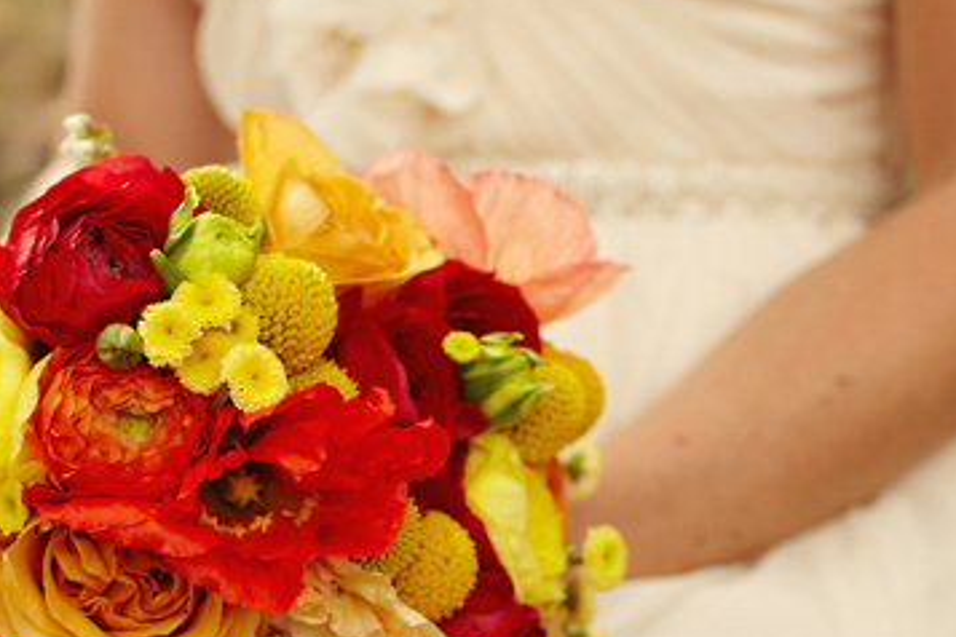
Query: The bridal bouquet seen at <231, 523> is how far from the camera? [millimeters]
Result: Roughly 637 millimeters from the viewpoint.
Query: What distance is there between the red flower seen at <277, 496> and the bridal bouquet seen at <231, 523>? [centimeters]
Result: approx 1.6 centimeters
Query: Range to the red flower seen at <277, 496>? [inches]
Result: Close to 25.3 inches.
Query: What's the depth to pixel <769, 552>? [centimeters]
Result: Its depth is about 85.0 centimeters.
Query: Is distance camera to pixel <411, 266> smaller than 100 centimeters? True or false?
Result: true
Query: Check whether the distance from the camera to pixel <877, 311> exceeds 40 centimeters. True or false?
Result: true
